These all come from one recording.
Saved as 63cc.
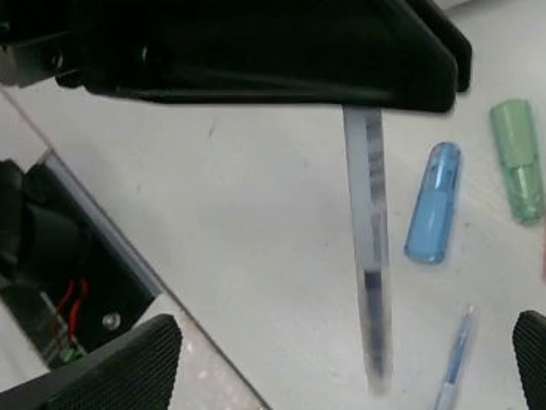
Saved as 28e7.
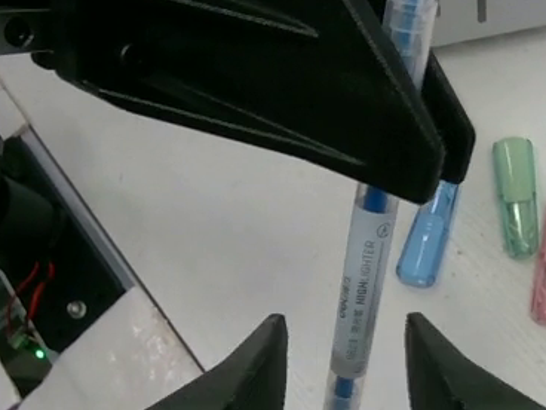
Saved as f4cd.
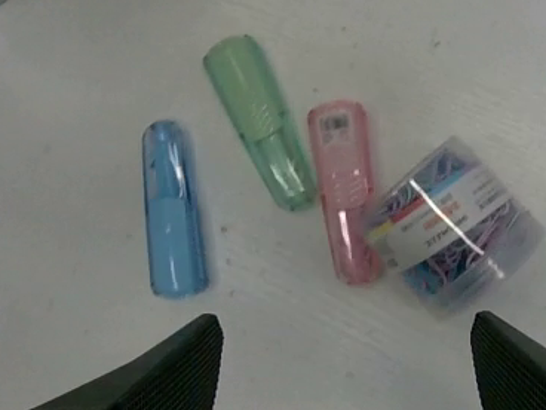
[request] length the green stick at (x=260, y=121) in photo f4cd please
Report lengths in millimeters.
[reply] 85
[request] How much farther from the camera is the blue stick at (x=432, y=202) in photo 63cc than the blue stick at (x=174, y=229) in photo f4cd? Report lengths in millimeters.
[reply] 116
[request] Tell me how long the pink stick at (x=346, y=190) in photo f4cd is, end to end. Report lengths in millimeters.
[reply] 84
